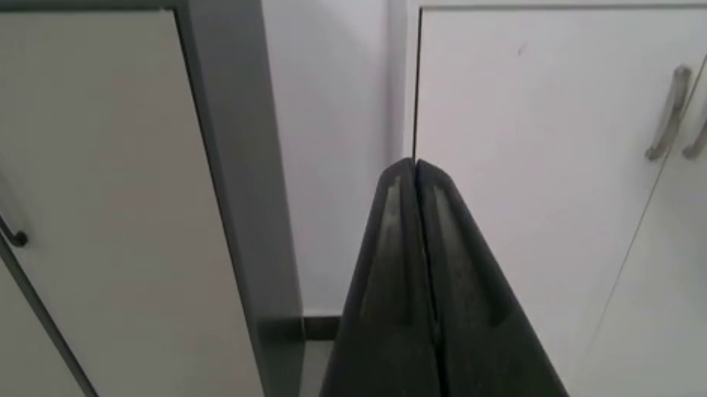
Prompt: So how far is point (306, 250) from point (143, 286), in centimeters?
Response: 43.7 centimeters

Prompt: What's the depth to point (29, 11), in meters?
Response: 0.435 meters

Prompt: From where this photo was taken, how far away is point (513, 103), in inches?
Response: 19.2 inches

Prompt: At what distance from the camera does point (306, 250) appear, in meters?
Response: 1.050 meters

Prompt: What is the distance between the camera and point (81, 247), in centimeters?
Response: 60.5 centimeters

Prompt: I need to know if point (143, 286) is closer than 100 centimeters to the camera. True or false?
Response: True

